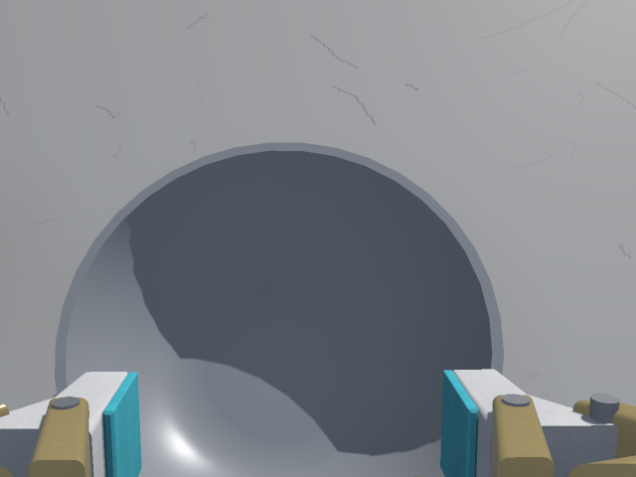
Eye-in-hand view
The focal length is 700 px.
Prompt: Not the pixel distance, the real one: how far is the spot at x=117, y=120 from the bowl at x=282, y=316?
Response: 10.2 cm

Prompt: Not the pixel distance, the real one: how far is the spot at x=314, y=118 from the spot at x=595, y=287?
Response: 11.1 cm

Prompt: Not the pixel distance, the real one: how far is the spot at x=111, y=315 from the spot at x=478, y=336?
Response: 10.5 cm

Prompt: Not the pixel distance, the real one: how far is the spot at x=42, y=312 from the spot at x=628, y=109?
Response: 21.5 cm

